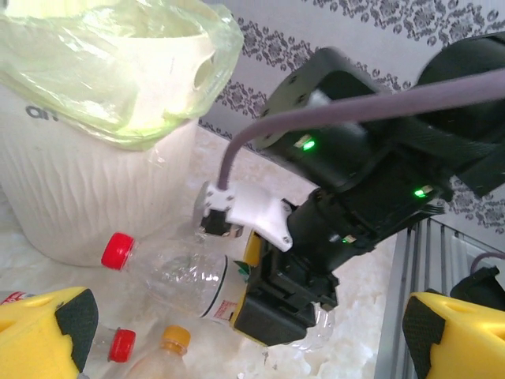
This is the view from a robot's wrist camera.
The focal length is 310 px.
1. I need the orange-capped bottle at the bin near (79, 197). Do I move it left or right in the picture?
Left
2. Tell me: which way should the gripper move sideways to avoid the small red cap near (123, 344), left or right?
Right
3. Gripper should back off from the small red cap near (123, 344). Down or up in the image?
Up
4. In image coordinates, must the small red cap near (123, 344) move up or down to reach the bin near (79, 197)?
Up
